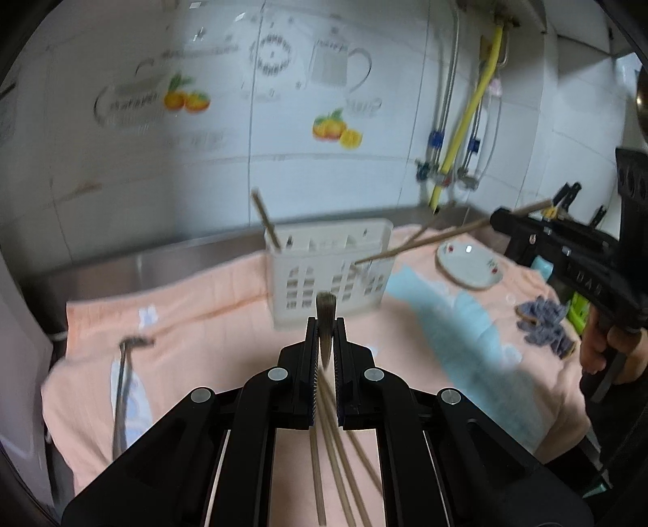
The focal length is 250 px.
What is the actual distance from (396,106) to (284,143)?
23.3 centimetres

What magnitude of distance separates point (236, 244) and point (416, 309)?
0.334 m

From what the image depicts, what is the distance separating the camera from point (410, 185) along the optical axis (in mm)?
529

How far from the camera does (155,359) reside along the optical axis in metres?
0.270

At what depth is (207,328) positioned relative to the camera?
0.336m

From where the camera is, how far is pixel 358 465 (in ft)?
0.679

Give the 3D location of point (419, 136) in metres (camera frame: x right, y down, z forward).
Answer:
(0.200, -0.268, 0.461)

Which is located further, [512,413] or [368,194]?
[368,194]

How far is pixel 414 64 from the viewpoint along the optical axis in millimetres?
352

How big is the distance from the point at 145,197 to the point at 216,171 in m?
0.113

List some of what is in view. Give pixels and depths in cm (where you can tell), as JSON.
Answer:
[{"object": "cream utensil holder", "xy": [324, 268], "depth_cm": 31.7}, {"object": "peach towel", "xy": [203, 324], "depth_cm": 33.9}, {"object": "metal ladle", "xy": [122, 385]}, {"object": "wooden chopstick", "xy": [325, 314]}, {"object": "small white dish", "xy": [470, 264], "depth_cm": 56.6}, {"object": "grey cloth", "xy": [543, 324]}]

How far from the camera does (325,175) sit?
0.414 metres

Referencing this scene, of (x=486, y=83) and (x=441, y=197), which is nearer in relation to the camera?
(x=486, y=83)

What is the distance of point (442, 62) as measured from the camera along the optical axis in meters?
0.369

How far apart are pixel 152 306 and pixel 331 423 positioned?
1.048 feet

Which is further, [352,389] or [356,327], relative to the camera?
[356,327]

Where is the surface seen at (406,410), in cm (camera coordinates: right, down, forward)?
(2.2, 4.1, 5.8)

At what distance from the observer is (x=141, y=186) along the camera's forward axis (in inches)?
10.51
